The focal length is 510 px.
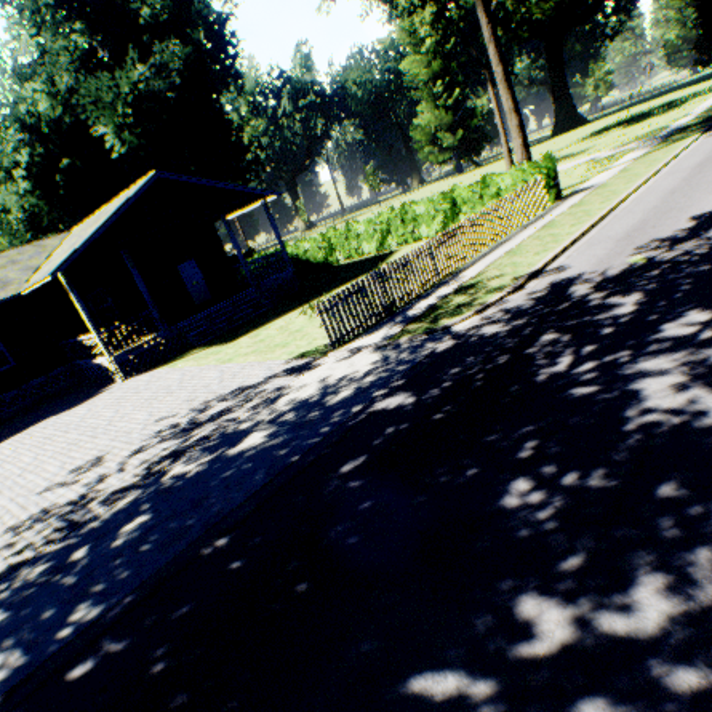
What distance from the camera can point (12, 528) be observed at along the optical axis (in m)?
9.63

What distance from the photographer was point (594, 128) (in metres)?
62.2

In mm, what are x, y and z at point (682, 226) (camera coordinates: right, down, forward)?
(7615, -2945, 12332)

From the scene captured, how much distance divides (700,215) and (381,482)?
11.2 meters

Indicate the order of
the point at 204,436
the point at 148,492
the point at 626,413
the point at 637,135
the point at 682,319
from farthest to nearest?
1. the point at 637,135
2. the point at 204,436
3. the point at 148,492
4. the point at 682,319
5. the point at 626,413

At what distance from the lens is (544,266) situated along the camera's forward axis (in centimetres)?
1336

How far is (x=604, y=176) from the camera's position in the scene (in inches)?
929

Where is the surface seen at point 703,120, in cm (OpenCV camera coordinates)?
(1888, -1257, 2940)

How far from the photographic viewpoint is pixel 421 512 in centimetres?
552

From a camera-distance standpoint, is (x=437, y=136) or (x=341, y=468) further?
(x=437, y=136)

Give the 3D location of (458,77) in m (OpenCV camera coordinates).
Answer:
(14.70, -39.33, 78.49)

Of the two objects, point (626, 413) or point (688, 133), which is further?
point (688, 133)

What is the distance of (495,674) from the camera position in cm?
344

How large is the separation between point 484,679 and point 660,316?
672cm

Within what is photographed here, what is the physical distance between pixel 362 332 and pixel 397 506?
8133 millimetres

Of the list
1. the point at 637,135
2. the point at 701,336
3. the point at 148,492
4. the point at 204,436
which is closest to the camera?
the point at 701,336

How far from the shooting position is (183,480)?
8.69 metres

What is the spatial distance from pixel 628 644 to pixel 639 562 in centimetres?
79

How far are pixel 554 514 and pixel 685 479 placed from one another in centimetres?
121

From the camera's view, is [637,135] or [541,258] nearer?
[541,258]

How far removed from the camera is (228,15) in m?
34.1

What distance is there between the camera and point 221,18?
34379mm

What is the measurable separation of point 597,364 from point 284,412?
5697 mm
